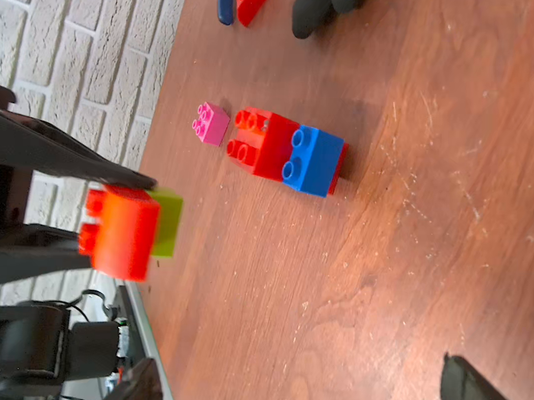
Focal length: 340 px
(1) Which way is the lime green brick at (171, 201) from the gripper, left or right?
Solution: left
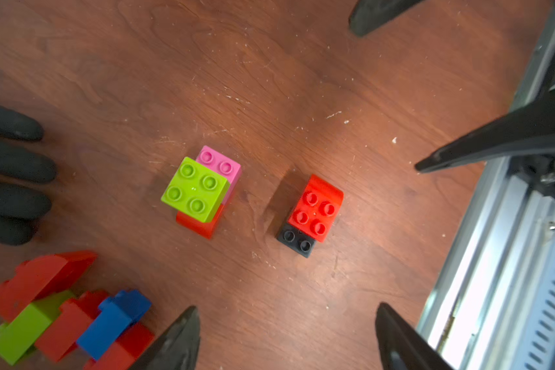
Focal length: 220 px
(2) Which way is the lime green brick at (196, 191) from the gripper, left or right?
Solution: left
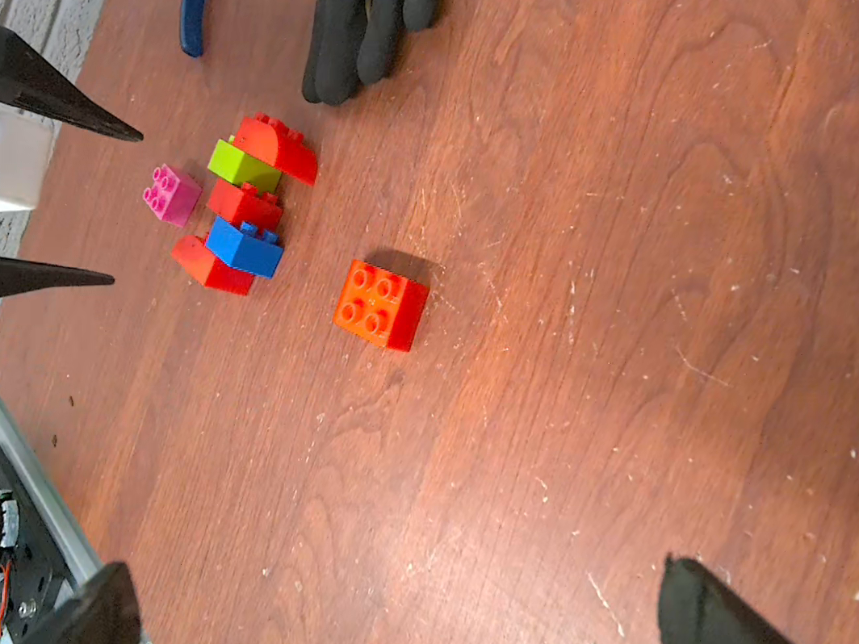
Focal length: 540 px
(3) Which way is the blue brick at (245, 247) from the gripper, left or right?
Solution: left
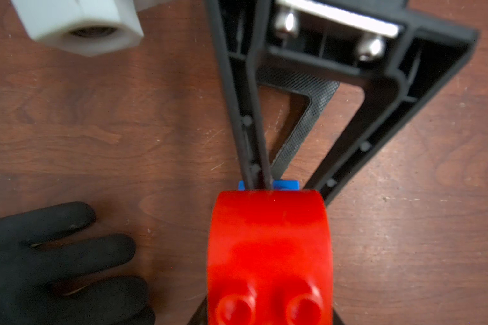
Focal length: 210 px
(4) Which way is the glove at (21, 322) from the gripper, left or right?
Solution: left
